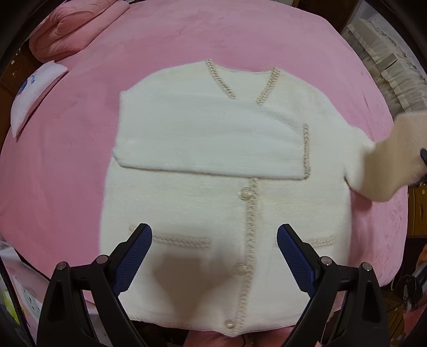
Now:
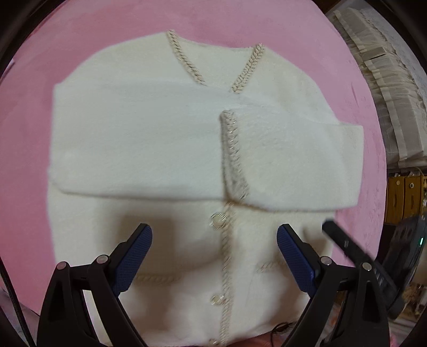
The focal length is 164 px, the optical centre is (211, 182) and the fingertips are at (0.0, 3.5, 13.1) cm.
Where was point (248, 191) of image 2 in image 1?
[270, 173]
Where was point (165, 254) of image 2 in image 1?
[201, 217]
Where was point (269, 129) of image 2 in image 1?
[286, 129]
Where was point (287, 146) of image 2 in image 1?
[301, 141]
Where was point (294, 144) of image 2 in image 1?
[306, 140]
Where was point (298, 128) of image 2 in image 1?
[309, 129]
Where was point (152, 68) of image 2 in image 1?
[198, 87]
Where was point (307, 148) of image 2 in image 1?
[317, 143]
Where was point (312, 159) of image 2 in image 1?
[323, 152]
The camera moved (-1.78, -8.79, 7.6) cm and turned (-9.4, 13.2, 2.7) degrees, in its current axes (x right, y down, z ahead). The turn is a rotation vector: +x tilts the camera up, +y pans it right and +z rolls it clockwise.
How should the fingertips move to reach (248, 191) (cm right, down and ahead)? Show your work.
Match in image 1: (270, 173)
Lens distortion: small
With the camera's turn undone = (270, 173) rotated by (9.4, -13.2, -2.7) degrees = (230, 145)
Disparity in y = 145 - 191 = -46 px
Pixels from centre = 145 - 182 = -37 px
Depth = (focal length · move down - pixels from centre · move ahead) / disparity = (164 · (-8.79) - (-37) · 7.6) / (-46) = (-1441.56 - (-281.2)) / (-46) = -1160.36 / (-46) = 25.2 cm
Right of the camera = (x - centre x) · depth / focal length = (248 - 211) · 25.2 / 164 = 5.7 cm
Down from the camera = (y - centre y) · depth / focal length = (191 - 182) · 25.2 / 164 = 1.4 cm
From the fingertips = (right, down, depth) - fingertips = (5.7, 1.4, 25.2) - (0.0, 3.5, 13.1) = (5.7, -2.1, 12.1) cm
Would closing now pinch that exact spot? no
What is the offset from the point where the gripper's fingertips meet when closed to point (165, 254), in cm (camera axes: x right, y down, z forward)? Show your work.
Match in image 1: (201, 217)
Lens distortion: too large to triangulate
Depth by eye ≈ 22.1 cm
Right of the camera ≈ -6.8 cm
Down from the camera ≈ 10.6 cm
From the fingertips = (right, down, depth) - fingertips = (-6.8, 10.6, 22.1) - (0.0, 3.5, 13.1) = (-6.8, 7.1, 9.0) cm
Would closing now pinch that exact spot? no
